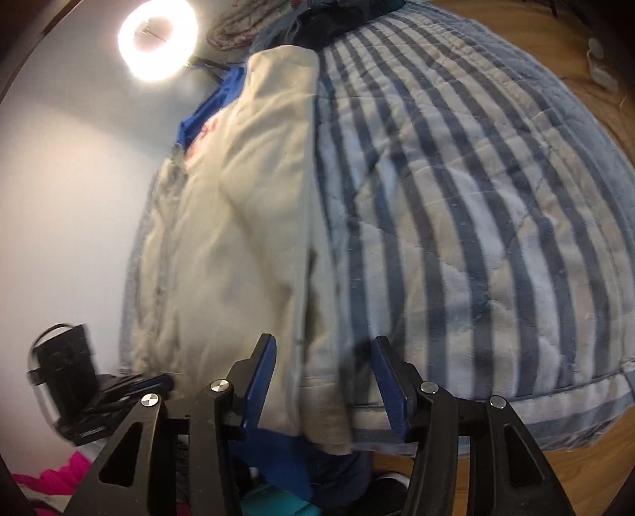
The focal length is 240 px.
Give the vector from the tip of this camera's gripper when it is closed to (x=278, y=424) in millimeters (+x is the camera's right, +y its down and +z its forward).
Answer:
(-27, 59, 4)

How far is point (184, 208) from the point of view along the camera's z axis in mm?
336

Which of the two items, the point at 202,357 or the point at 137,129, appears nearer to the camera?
the point at 202,357

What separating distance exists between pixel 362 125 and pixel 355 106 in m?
0.032

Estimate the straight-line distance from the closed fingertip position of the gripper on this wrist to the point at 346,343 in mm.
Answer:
16

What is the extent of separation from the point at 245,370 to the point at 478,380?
0.332 feet

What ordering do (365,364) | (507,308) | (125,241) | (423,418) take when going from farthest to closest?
1. (125,241)
2. (365,364)
3. (507,308)
4. (423,418)

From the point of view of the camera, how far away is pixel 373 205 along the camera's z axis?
150mm

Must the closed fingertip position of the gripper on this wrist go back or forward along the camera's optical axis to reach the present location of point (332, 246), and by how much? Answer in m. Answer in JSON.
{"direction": "forward", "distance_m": 0.031}

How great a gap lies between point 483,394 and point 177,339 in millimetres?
272

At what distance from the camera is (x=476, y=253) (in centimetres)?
10.2

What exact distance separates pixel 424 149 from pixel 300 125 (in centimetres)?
12.2

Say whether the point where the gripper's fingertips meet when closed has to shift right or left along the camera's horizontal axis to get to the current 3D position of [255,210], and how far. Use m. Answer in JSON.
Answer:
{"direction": "left", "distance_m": 0.050}

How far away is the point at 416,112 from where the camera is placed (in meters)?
0.144

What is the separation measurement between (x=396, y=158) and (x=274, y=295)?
125 mm

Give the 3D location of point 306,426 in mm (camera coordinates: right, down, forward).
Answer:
(-7, 92, 127)

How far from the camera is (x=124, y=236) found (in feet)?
2.197

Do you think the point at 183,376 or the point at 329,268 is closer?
the point at 329,268

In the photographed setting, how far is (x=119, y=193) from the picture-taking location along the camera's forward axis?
2.161ft

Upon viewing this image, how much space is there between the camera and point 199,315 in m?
0.208

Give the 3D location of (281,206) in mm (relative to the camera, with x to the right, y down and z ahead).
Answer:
(-27, -48, 172)

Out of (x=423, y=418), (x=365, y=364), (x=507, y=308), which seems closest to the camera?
(x=423, y=418)

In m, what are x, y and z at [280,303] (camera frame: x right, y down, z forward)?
(-0.025, 0.019, 0.157)

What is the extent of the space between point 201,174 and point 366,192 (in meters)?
0.301

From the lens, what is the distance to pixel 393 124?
154 millimetres

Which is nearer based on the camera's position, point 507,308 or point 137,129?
point 507,308

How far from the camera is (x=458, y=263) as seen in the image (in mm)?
107
